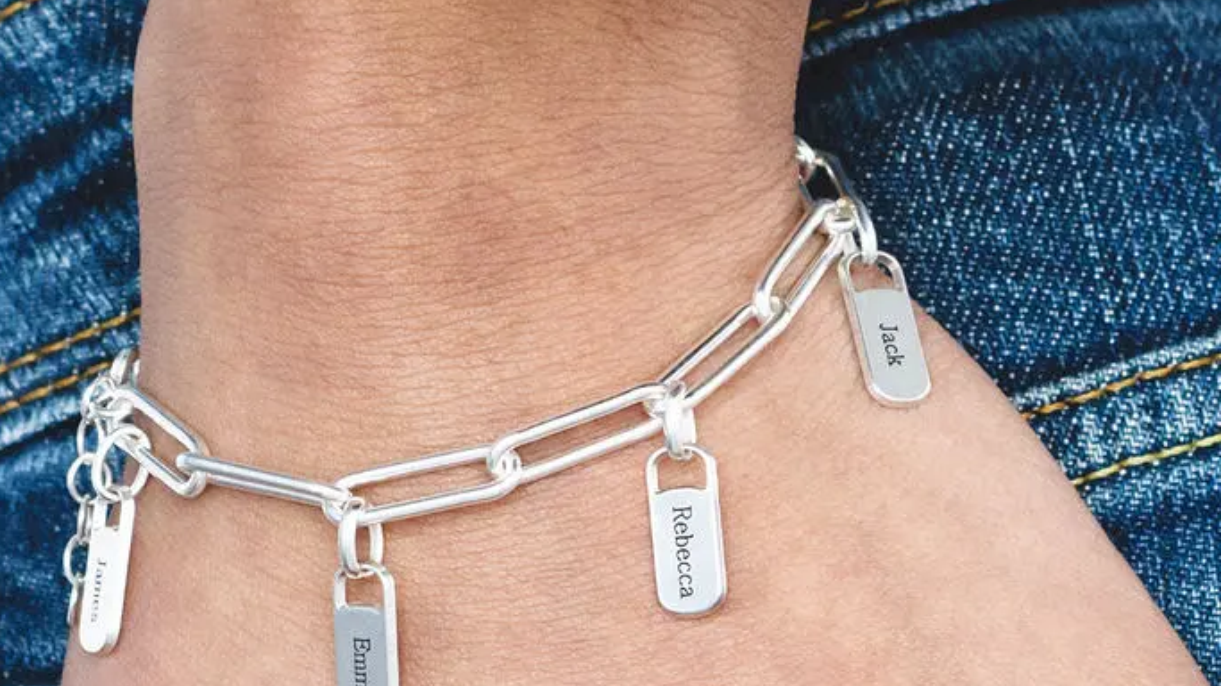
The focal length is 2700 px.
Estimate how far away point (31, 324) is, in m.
0.237
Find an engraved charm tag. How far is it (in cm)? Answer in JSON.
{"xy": [367, 652], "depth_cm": 20.6}
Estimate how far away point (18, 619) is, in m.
0.240
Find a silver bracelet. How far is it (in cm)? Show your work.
Position in the image: (506, 456)
Edge pixels: (70, 585), (914, 327)
Apparent size = √((914 − 70)² + (585 − 327)²) = 883 px
Actual size ≈ 6.8 cm
Depth = focal length × actual size / apparent size = 2700 × 6.8 / 883 = 20.8 cm
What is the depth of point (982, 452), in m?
0.207
